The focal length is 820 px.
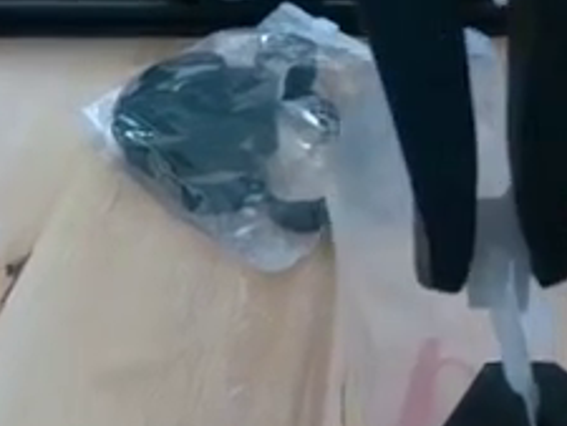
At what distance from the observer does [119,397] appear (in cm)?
29.5

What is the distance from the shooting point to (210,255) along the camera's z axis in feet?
1.154

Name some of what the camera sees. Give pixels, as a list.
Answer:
- film [500,333]
- black rubber bands [195,117]

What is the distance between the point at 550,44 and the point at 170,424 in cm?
22.9

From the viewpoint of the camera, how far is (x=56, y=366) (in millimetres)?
310

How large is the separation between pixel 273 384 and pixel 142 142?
15.8 centimetres

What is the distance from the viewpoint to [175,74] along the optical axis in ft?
1.404

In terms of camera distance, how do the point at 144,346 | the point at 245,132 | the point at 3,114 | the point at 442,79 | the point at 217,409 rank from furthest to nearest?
the point at 3,114
the point at 245,132
the point at 144,346
the point at 217,409
the point at 442,79

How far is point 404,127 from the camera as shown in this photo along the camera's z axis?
8.6 centimetres

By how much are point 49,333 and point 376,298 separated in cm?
12.2

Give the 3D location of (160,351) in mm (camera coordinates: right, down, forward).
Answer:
(-43, 51, 311)

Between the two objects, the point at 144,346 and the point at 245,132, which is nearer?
the point at 144,346

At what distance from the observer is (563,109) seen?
3.25 inches

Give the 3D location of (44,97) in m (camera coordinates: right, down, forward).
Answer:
(-0.121, -0.060, 0.471)

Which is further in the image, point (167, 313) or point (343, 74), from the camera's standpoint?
point (343, 74)

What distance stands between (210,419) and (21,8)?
13.00 inches

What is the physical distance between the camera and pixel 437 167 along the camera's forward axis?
0.086m

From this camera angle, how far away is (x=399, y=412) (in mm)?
272
